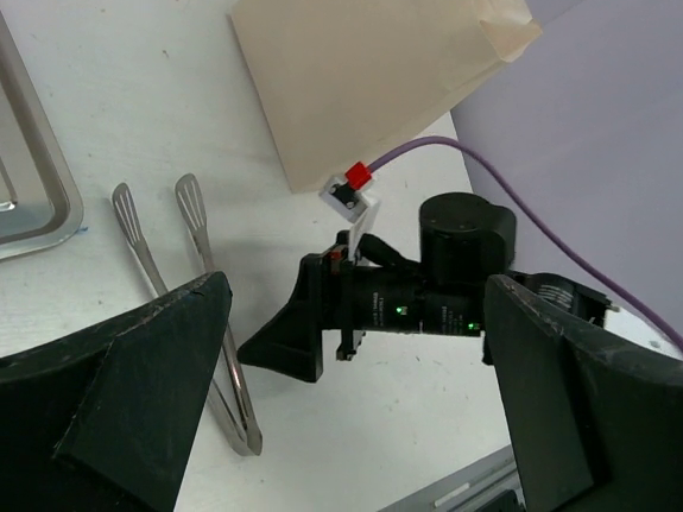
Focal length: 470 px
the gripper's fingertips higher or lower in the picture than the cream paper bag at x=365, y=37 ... lower
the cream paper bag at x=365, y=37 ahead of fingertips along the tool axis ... 15.5 in
